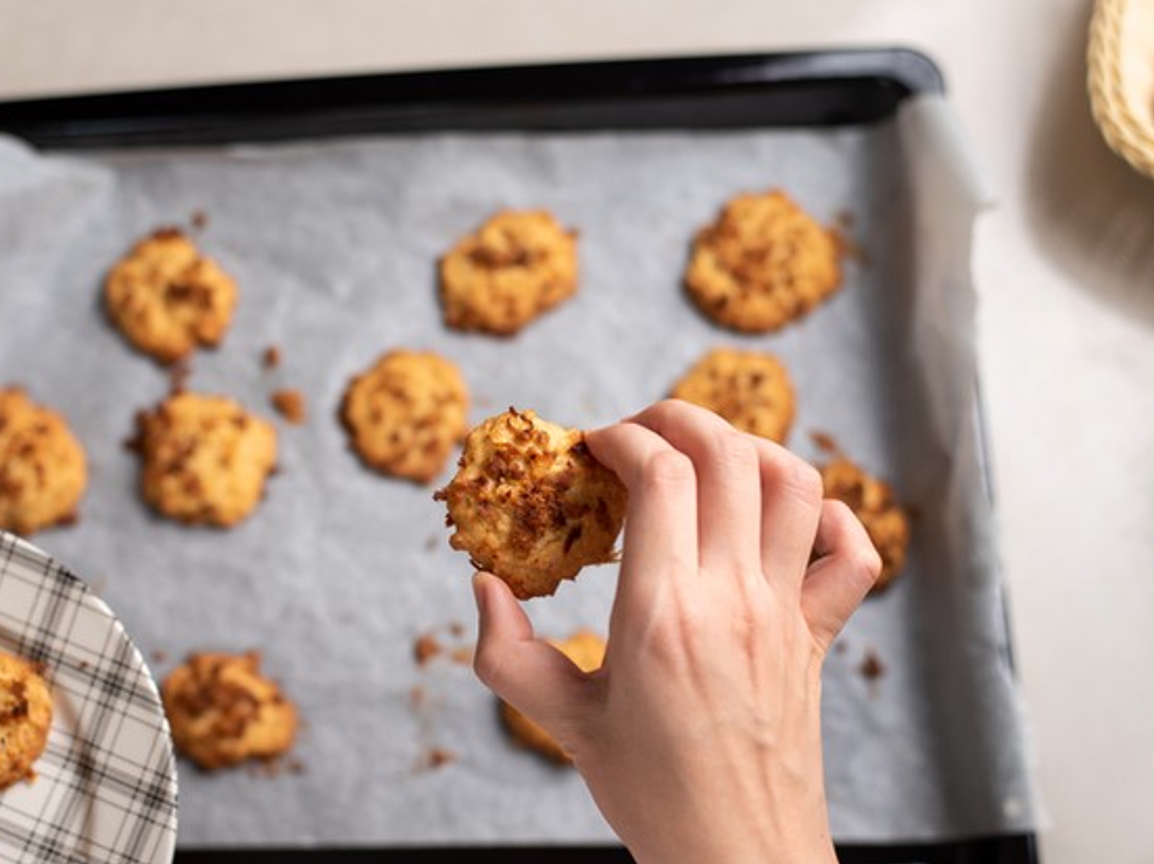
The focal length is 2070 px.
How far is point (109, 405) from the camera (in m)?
0.775
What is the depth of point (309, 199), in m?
0.777
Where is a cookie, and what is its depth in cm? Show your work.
Location: (533, 504)
Opposite edges: (466, 441), (604, 562)
Size in the image = sqrt((604 - 466)^2 + (562 - 441)^2) = 184 px
Actual size ≈ 5.0 cm
Depth = focal length * actual size / size in the image = 2070 * 5.0 / 184 = 56.2 cm
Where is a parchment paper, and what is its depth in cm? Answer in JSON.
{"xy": [366, 535], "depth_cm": 75.2}
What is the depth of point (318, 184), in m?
0.777
